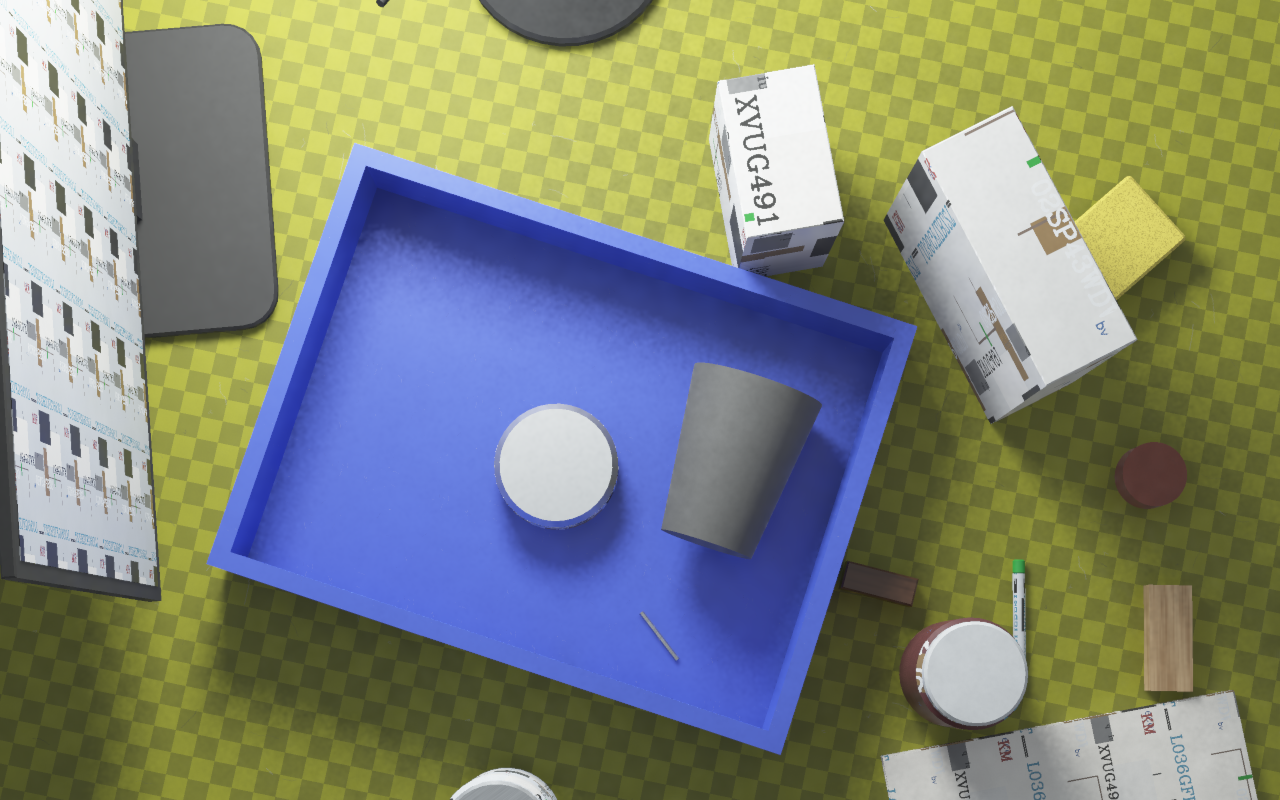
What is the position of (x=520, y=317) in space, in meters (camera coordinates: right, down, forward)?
(-0.084, -0.058, 1.640)

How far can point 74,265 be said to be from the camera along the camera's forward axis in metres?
1.36

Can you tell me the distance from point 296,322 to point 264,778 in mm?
316

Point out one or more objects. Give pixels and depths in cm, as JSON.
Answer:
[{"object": "block", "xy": [878, 584], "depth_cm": 160.2}, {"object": "jar", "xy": [964, 673], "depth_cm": 149.6}]

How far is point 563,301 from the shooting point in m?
1.64

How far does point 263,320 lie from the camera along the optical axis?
5.360 ft

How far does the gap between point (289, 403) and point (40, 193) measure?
12.87 inches

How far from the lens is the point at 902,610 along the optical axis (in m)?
1.62

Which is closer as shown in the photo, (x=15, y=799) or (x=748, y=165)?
(x=748, y=165)

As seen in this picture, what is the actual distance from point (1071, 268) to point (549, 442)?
0.38 meters

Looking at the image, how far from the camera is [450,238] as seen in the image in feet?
5.40

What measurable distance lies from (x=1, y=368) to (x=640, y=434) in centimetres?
55.2

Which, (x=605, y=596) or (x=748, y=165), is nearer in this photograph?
(x=748, y=165)

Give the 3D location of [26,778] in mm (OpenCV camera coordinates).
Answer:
(-422, 260, 1604)

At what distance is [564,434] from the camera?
159.5cm

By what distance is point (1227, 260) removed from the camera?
1.65 metres

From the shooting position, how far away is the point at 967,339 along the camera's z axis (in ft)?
5.16
